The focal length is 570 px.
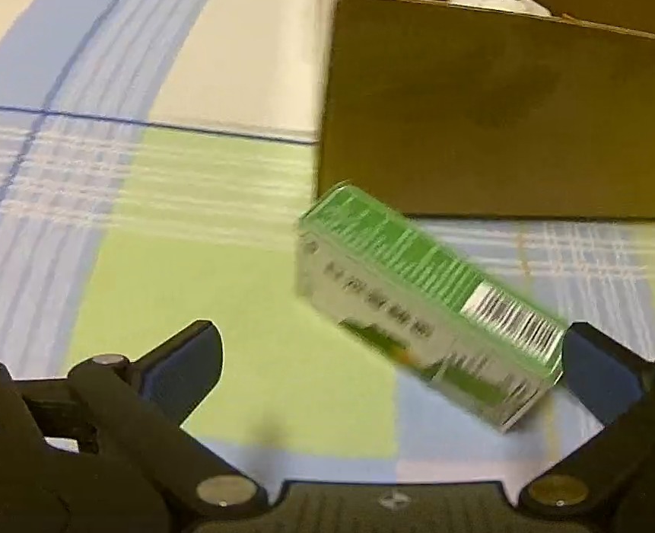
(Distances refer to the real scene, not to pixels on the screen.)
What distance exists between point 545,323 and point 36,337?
0.220 m

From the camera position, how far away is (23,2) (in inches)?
14.64

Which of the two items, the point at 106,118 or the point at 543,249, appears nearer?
the point at 543,249

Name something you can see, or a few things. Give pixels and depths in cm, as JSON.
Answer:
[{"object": "green carton", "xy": [432, 308], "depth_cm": 20.4}, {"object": "open cardboard box", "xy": [561, 118], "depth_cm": 22.8}]

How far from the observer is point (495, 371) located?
204 millimetres

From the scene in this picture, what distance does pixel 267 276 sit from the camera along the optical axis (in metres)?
0.270

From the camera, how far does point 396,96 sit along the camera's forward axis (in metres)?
0.221

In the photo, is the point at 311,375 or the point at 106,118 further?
the point at 106,118

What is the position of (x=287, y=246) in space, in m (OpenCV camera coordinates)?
(-0.020, -0.010, 0.280)

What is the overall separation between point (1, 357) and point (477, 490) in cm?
23.9

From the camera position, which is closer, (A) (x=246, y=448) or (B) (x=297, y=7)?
(A) (x=246, y=448)

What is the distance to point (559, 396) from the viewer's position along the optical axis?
0.244 m

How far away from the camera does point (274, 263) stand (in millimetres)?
274

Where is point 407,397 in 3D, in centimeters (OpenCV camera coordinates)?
(3.4, 5.8, 24.2)

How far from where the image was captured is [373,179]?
0.266 metres

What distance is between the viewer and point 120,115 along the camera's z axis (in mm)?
318

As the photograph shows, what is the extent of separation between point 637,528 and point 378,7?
0.180 m

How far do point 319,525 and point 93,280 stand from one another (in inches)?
9.06
